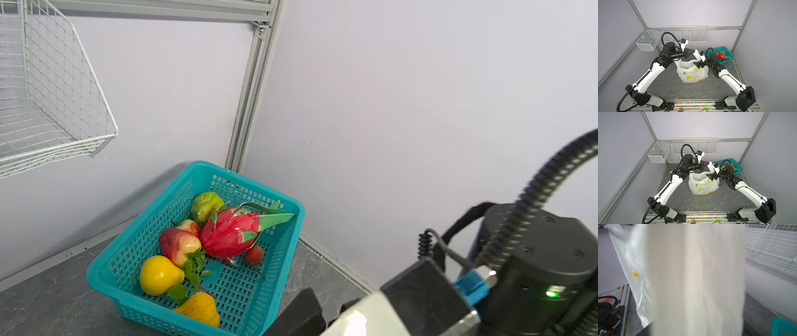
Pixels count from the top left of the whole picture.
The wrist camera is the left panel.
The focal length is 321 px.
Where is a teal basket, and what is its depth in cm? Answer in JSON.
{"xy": [107, 271], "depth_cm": 45.7}
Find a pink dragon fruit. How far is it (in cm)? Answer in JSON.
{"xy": [230, 237], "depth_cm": 60.1}
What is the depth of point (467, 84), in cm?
57.9
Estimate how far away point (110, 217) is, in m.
0.624
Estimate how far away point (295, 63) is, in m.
0.721
